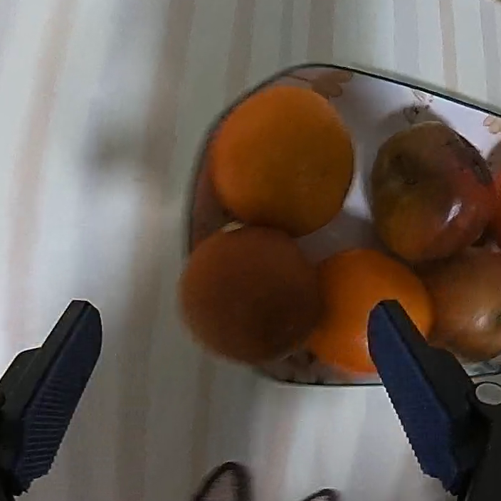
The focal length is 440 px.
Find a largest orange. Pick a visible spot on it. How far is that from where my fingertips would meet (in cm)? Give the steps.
Where the fingertips would meet: at (231, 302), depth ≈ 13.1 cm
Largest orange: at (282, 159), depth ≈ 16.4 cm
Forward = object depth - fingertip depth = 16.4 - 13.1 = 3.3 cm
Right of the fingertips ≈ 1.9 cm
Down from the fingertips ≈ -4.6 cm
Distance = √(forward² + right² + down²) = √(3.3² + 1.9² + (-4.6)²) = 6.0 cm
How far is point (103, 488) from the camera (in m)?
0.199
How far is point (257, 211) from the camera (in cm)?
17.0
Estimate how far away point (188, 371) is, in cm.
21.4
